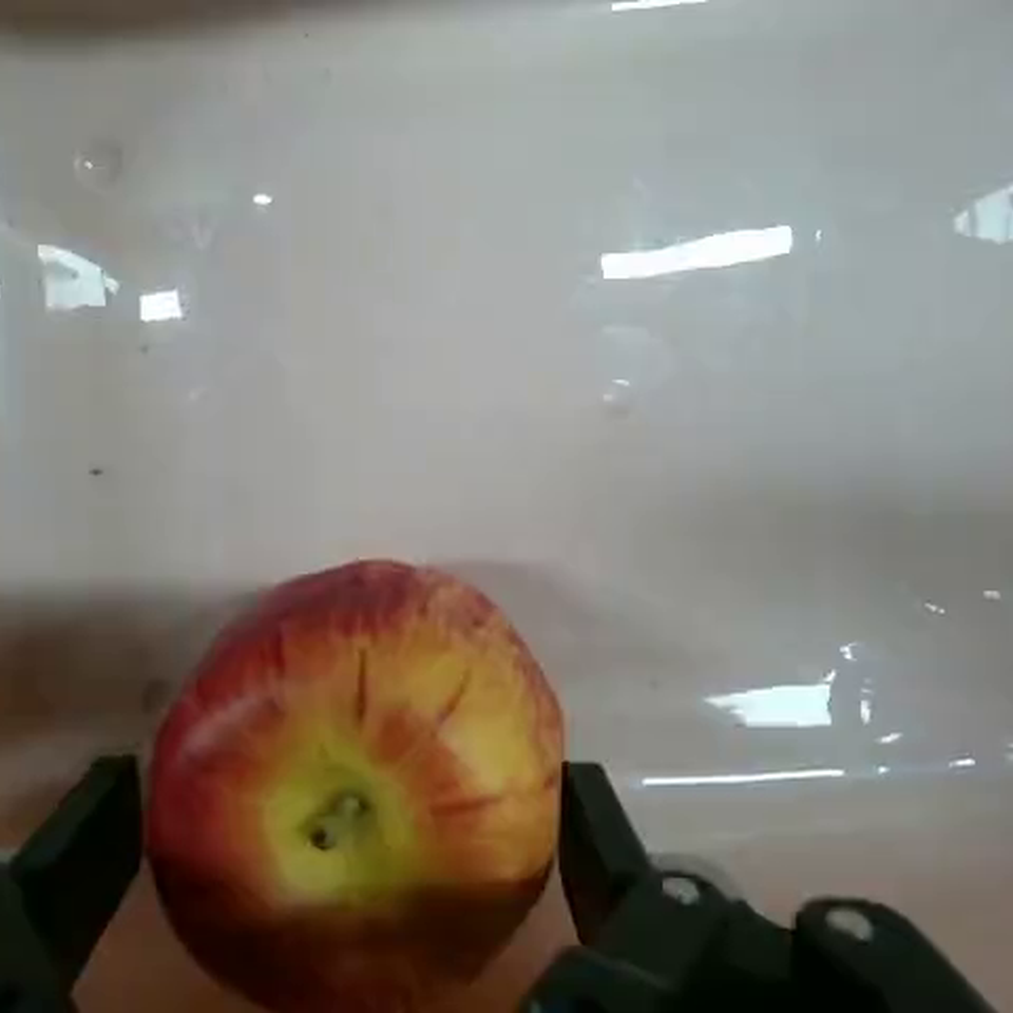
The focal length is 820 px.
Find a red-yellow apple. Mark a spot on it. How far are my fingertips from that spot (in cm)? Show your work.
Where the fingertips would meet: at (352, 784), depth ≈ 15.6 cm
Red-yellow apple: at (357, 771), depth ≈ 11.4 cm
Ahead = object depth - fingertip depth = 11.4 - 15.6 = -4.2 cm
Right of the fingertips ≈ 0.3 cm
Down from the fingertips ≈ -1.5 cm
Distance = √(ahead² + right² + down²) = √((-4.2)² + 0.3² + (-1.5)²) = 4.5 cm
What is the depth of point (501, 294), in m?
0.168
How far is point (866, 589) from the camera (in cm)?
16.9
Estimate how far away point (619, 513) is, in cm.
17.1
